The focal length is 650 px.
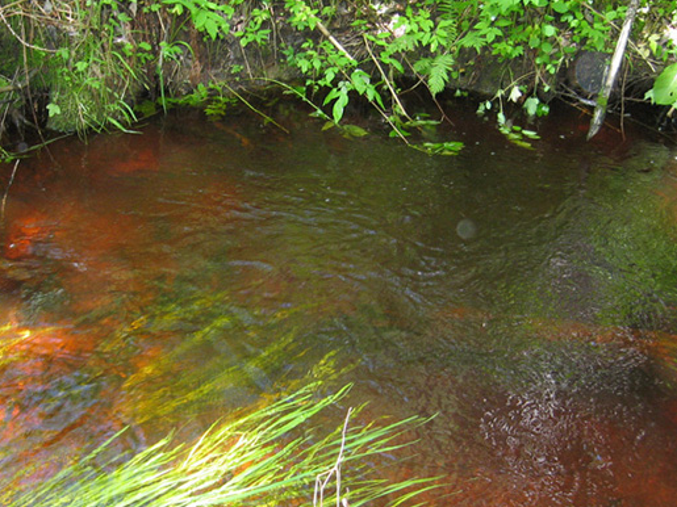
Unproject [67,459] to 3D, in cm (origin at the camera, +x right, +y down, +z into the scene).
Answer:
(-112, 85, 259)

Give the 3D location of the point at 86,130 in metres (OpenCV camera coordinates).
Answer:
(-2.04, -1.00, 5.06)

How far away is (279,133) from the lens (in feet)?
18.0

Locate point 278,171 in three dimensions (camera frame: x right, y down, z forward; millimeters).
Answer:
(-471, -624, 4932)

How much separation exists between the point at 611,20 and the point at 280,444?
15.2 ft

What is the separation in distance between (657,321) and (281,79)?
12.0 ft

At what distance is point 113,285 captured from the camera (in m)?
3.61

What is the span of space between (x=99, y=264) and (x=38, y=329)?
0.63m

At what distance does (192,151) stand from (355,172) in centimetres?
130

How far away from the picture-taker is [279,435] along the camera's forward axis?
2.84 metres

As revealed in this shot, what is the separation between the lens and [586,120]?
20.2 ft

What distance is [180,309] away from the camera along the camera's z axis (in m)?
3.50

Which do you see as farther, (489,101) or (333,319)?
(489,101)

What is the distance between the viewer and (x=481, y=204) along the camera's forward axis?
188 inches

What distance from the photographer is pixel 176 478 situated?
2547mm

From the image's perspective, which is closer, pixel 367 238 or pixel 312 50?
pixel 367 238

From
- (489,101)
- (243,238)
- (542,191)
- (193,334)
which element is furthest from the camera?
(489,101)

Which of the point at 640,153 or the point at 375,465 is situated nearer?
the point at 375,465

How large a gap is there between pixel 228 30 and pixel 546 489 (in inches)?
156

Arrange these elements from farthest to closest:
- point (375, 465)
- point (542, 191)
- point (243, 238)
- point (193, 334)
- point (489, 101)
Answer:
point (489, 101)
point (542, 191)
point (243, 238)
point (193, 334)
point (375, 465)

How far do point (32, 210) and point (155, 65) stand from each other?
181 centimetres

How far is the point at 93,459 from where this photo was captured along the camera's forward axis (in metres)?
2.60

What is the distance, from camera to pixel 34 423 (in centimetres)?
272
